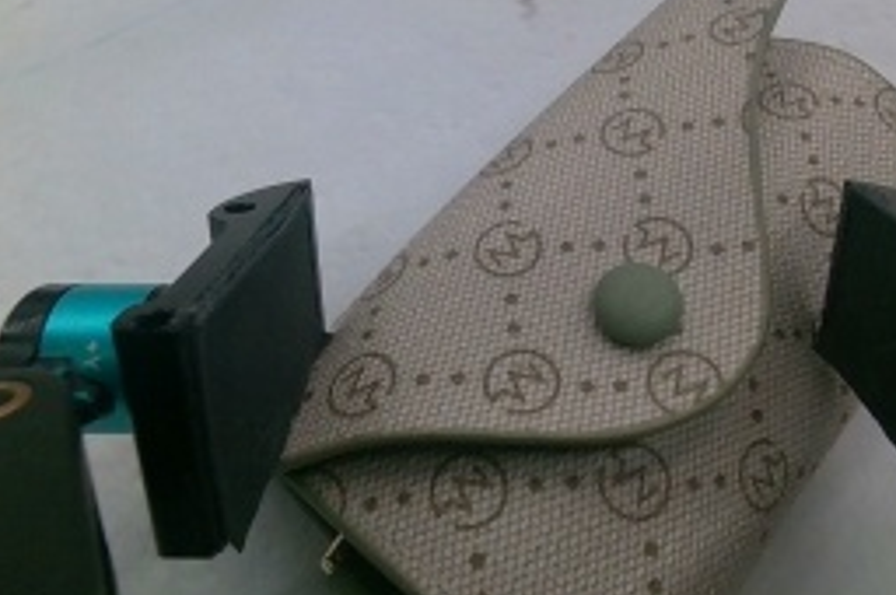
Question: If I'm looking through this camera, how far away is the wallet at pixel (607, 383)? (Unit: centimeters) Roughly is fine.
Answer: It's about 9 centimeters away.

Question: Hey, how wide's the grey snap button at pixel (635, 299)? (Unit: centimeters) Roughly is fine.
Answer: About 1 centimeter, judging by the image.

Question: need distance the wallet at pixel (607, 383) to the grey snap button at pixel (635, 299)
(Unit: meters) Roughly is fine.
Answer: Approximately 0.01 meters.

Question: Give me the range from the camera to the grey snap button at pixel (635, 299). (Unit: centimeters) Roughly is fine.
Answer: It's roughly 9 centimeters from the lens.

